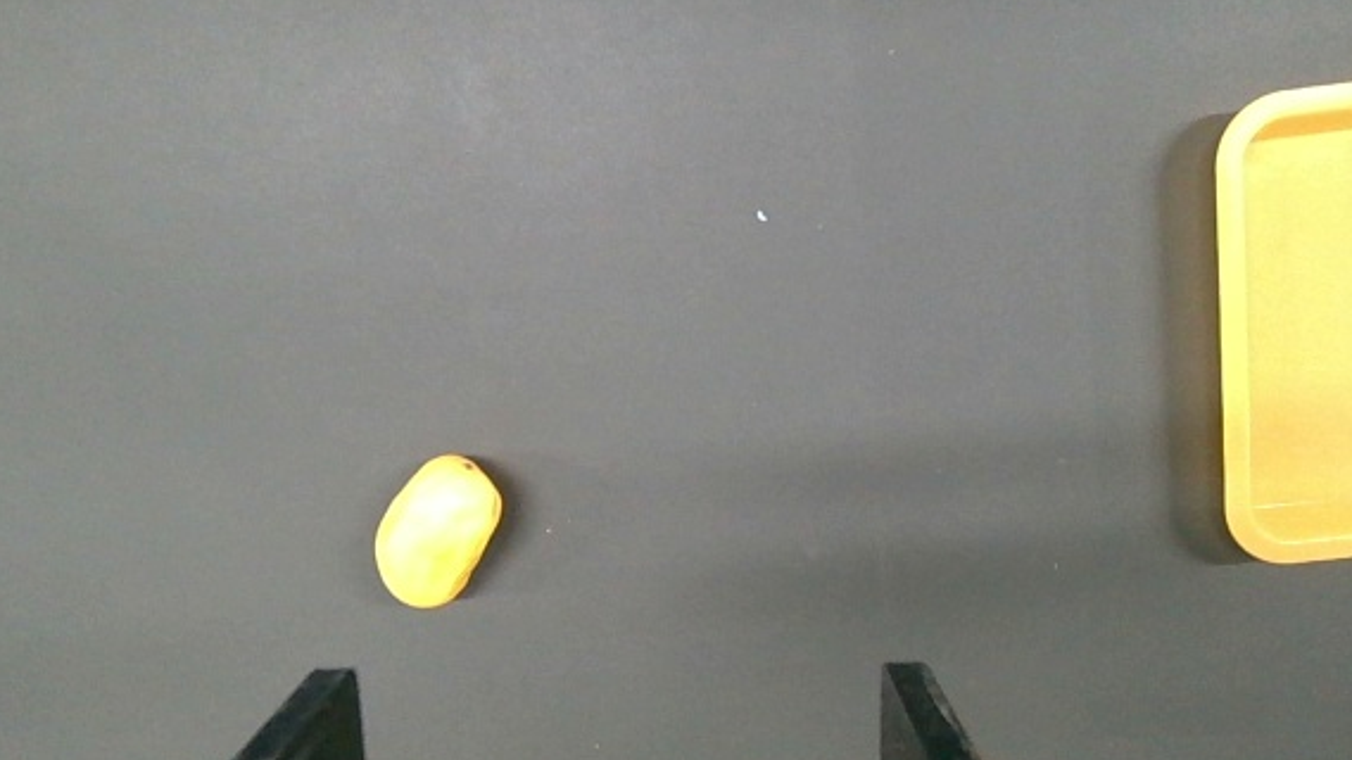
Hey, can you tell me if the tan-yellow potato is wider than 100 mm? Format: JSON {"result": false}
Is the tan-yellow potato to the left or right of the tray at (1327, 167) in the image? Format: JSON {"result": "left"}
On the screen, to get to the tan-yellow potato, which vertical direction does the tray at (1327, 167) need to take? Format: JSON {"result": "down"}
